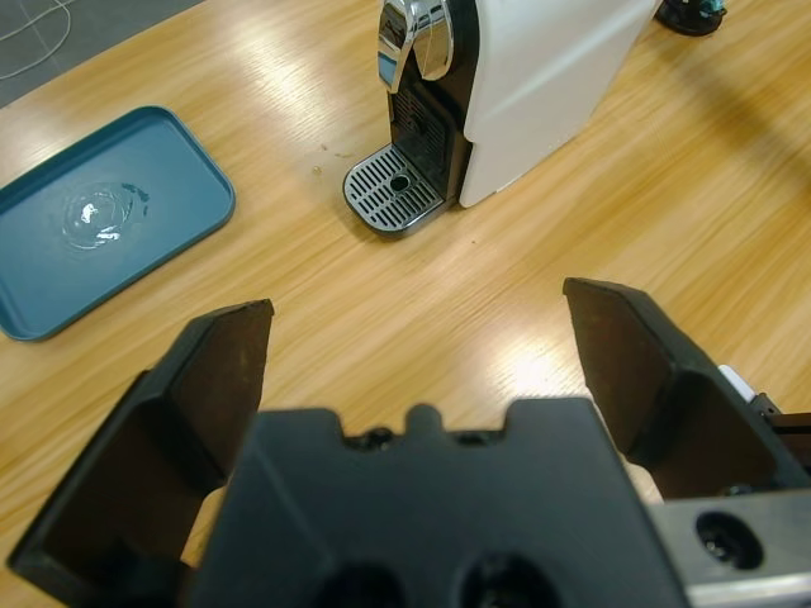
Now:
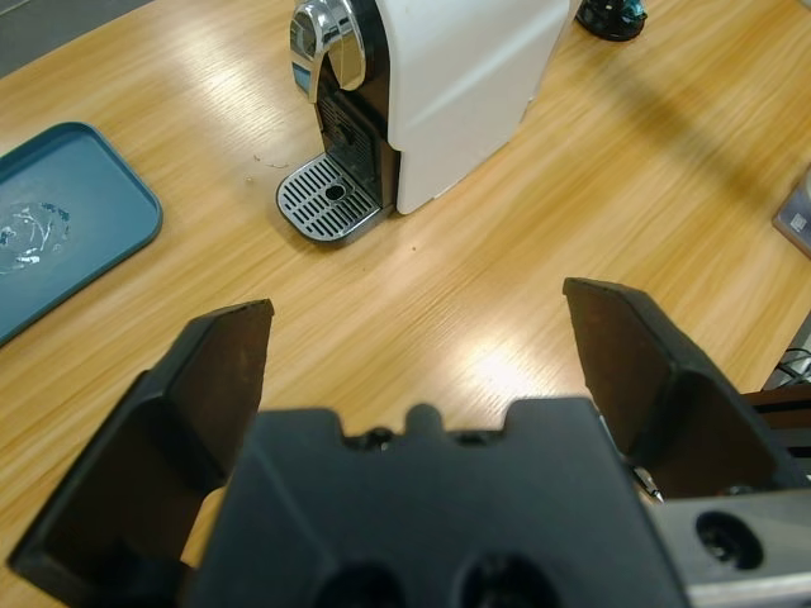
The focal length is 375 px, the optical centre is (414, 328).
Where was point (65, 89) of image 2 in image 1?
[145, 74]
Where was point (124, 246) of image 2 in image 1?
[199, 228]
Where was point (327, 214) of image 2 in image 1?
[391, 205]
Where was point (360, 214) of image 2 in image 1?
[423, 206]
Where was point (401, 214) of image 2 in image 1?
[462, 207]
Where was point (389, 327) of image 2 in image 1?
[446, 319]
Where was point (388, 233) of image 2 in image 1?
[448, 226]
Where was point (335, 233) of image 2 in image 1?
[398, 224]
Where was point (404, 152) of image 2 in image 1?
[477, 144]
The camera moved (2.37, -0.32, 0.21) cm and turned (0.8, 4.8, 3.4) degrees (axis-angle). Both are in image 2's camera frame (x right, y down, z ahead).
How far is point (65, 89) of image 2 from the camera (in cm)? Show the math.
In image 1: (145, 74)
Lens distortion: too large to triangulate
Estimated depth ~ 38.8 cm
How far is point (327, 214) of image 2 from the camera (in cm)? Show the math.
In image 1: (391, 205)
Lens distortion: small
Without the rotation = (391, 205) rotated by (-0.8, -4.8, -3.4) degrees = (352, 212)
Shift in x = 352 - 327 = 25 px
Pixels from centre = 352 - 414 = -62 px
Depth = (focal length * move right - pixels from centre * move ahead) / shift = (375 * 2.37 - (-62) * 0.21) / 25 = (888.75 - (-13.02)) / 25 = 901.77 / 25 = 36.1 cm
